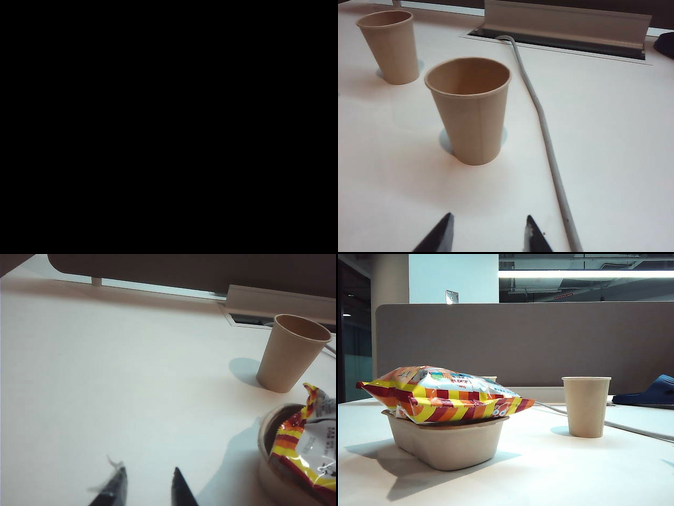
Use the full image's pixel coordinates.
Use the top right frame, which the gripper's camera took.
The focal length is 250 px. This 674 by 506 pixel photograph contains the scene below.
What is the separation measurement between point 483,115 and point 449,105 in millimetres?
29

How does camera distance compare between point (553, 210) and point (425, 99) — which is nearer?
point (553, 210)

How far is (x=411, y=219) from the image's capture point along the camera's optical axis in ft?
0.706

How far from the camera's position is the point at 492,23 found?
24.29 inches

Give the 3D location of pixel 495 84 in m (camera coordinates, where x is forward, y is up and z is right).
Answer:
(0.248, 0.042, -0.011)

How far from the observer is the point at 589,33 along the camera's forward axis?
0.541 metres

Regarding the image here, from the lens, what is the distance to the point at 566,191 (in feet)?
0.765

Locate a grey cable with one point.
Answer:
[549,152]

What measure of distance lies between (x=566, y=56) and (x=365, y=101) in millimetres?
348

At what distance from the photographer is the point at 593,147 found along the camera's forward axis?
10.96 inches

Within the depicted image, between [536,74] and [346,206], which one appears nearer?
[346,206]

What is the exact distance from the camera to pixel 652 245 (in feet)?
0.632

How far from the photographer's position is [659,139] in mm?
287

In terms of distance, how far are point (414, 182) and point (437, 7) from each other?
660 mm

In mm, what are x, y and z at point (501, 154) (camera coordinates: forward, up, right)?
(273, -31, -4)

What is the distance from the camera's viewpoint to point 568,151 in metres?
0.274

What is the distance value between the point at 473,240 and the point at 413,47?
0.987 feet

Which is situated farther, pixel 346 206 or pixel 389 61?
pixel 389 61
